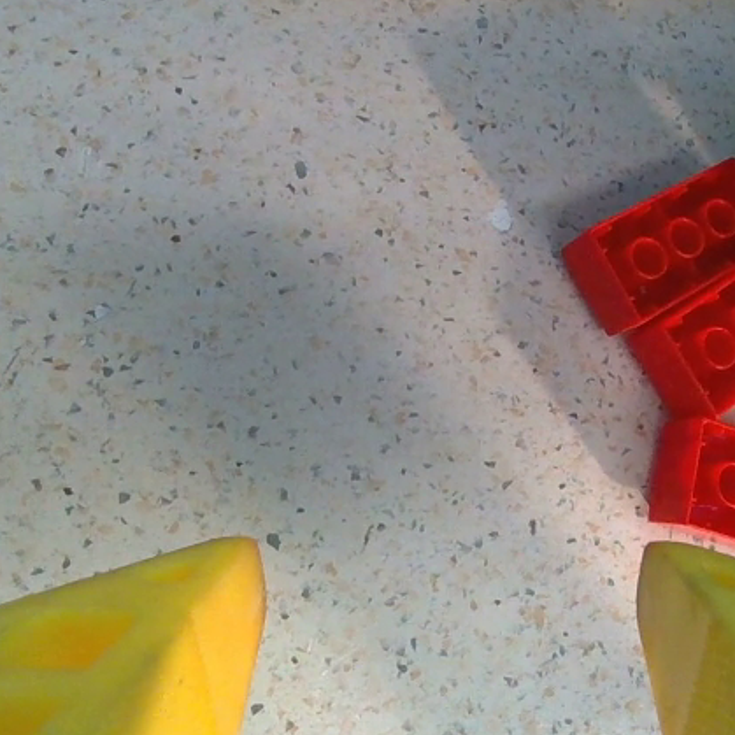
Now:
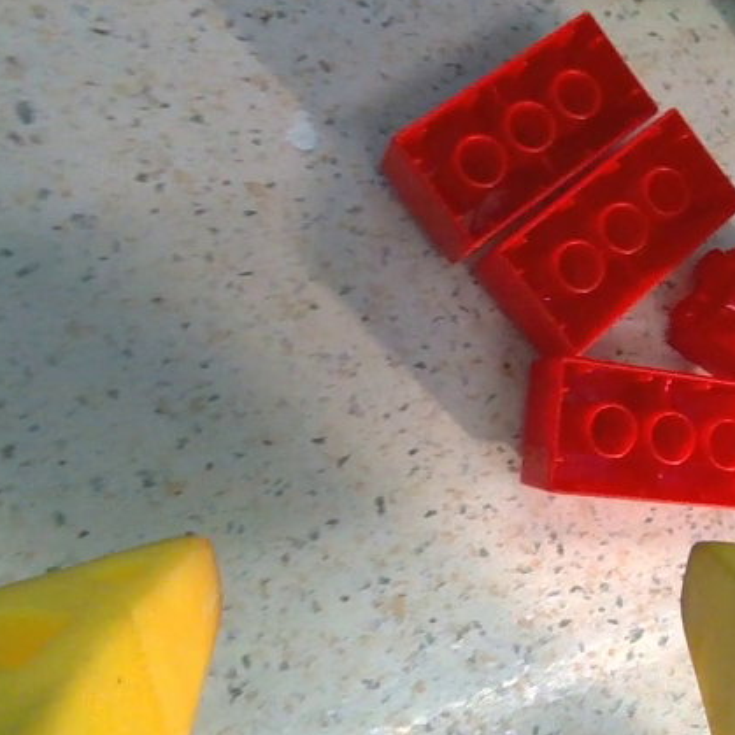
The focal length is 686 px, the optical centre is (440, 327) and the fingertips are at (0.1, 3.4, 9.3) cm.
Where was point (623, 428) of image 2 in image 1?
out of view
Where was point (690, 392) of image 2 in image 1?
out of view
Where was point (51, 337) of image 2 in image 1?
[297, 345]
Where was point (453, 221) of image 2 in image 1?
[626, 300]
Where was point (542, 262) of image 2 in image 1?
[693, 340]
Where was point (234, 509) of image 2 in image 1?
[418, 510]
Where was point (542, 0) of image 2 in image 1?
[686, 144]
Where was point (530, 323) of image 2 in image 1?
[674, 389]
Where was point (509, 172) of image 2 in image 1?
[668, 270]
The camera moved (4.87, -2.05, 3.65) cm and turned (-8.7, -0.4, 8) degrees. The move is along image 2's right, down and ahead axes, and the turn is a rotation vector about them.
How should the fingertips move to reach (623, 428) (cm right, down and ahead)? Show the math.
Same point in image 1: out of view, so can't triangulate
Estimated depth ≈ 16.3 cm
Right of the camera = (x - centre x) * depth / focal length = (623 - 440) * 16.3 / 686 = 4.3 cm
Down from the camera = (y - centre y) * depth / focal length = (428 - 327) * 16.3 / 686 = 2.4 cm
From the fingertips = (right, down, depth) - fingertips = (4.3, 2.4, 16.3) - (0.1, 3.4, 9.3) = (4.2, -1.0, 7.0) cm
Between the fingers? no
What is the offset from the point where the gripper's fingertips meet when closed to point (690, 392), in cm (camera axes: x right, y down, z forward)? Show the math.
Same point in image 1: out of view, so can't triangulate
Estimated depth ≈ 17.1 cm
Right of the camera = (x - centre x) * depth / focal length = (690 - 440) * 17.1 / 686 = 6.2 cm
Down from the camera = (y - centre y) * depth / focal length = (392 - 327) * 17.1 / 686 = 1.6 cm
From the fingertips = (right, down, depth) - fingertips = (6.2, 1.6, 17.1) - (0.1, 3.4, 9.3) = (6.1, -1.8, 7.8) cm
Between the fingers? no
